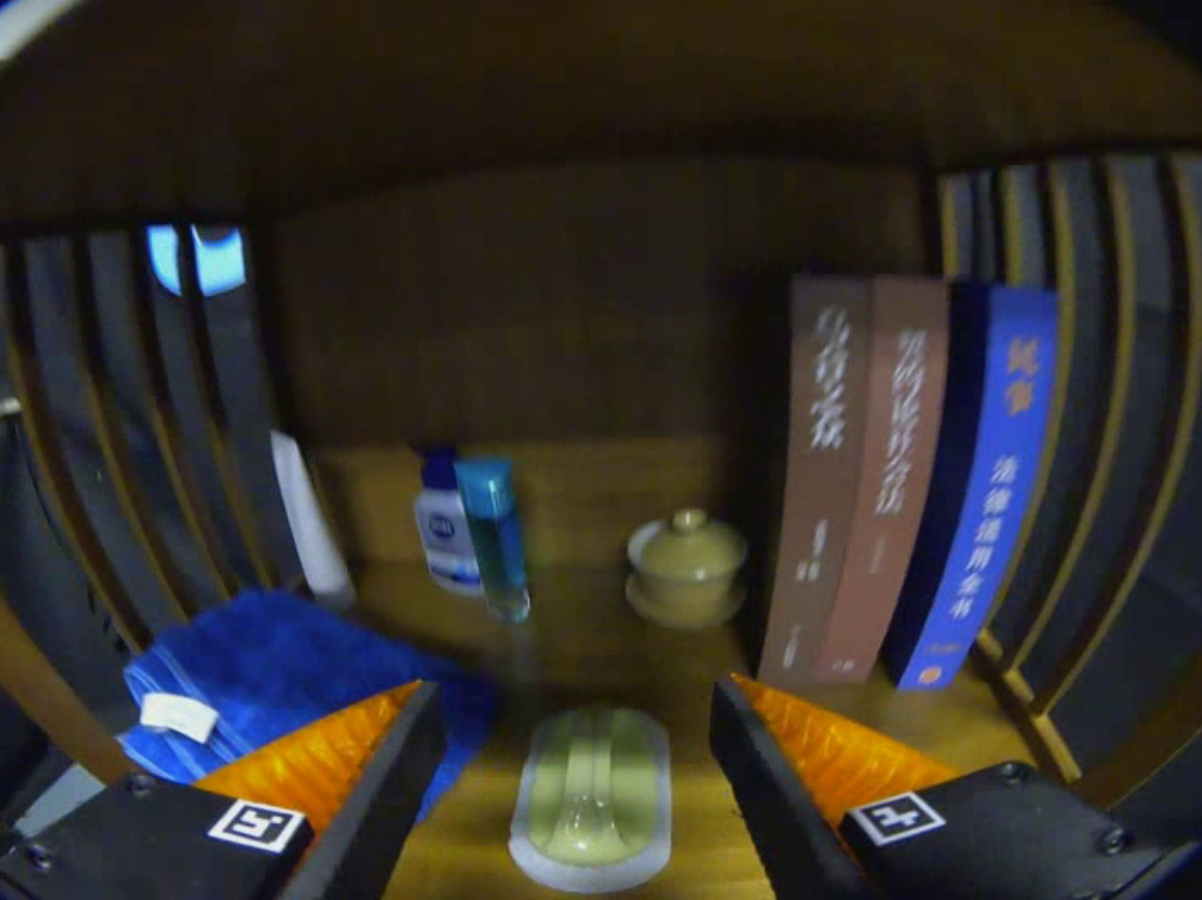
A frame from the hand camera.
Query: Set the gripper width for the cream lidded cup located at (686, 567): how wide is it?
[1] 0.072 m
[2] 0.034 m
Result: [1]
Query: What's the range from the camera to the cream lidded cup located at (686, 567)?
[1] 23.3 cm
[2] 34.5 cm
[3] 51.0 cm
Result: [2]
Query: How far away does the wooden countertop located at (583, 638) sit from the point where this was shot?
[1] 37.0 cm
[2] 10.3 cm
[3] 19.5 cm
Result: [1]
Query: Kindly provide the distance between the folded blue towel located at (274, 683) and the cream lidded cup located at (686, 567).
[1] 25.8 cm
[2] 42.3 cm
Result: [1]
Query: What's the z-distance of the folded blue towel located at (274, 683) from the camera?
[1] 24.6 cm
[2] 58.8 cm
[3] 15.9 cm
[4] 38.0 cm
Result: [1]
